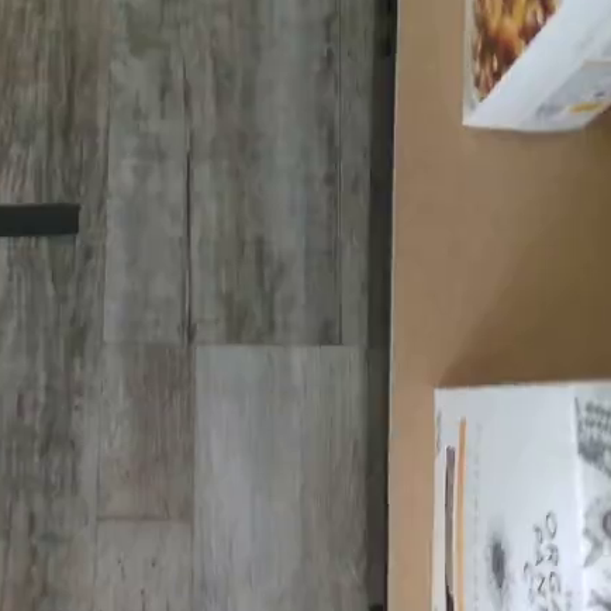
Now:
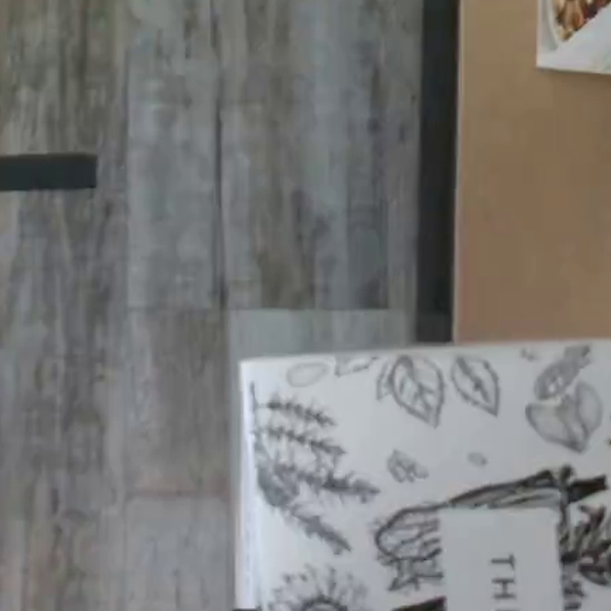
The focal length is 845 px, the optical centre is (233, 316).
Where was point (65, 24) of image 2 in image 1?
[53, 89]
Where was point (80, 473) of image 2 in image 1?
[56, 497]
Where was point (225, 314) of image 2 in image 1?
[192, 349]
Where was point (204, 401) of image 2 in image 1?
[172, 430]
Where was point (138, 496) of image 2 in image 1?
[109, 519]
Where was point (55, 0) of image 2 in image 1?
[44, 68]
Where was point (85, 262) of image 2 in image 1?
[65, 301]
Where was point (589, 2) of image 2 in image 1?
[495, 67]
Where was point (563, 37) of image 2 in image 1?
[480, 98]
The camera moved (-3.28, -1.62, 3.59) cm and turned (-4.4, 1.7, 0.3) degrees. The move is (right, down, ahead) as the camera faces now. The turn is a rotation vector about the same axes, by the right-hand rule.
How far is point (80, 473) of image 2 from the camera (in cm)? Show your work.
In image 1: (56, 497)
Lens distortion: small
With the camera's turn undone = (56, 497) rotated by (4.4, -1.7, -0.3) degrees = (33, 432)
Shift in x = 33 - 80 = -47 px
Pixels from centre = 33 - 233 = -200 px
Depth = (focal length * move right - pixels from centre * move ahead) / shift = (845 * (-3.28) - (-200) * 3.59) / (-47) = (-2771.6 - (-718)) / (-47) = -2053.6 / (-47) = 43.7 cm
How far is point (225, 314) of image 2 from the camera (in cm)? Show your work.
In image 1: (192, 349)
Lens distortion: small
With the camera's turn undone = (192, 349) rotated by (4.4, -1.7, -0.3) degrees = (167, 284)
Shift in x = 167 - 225 = -58 px
Pixels from centre = 167 - 233 = -66 px
Depth = (focal length * move right - pixels from centre * move ahead) / shift = (845 * (-3.28) - (-66) * 3.59) / (-58) = (-2771.6 - (-236.94)) / (-58) = -2534.66 / (-58) = 43.7 cm
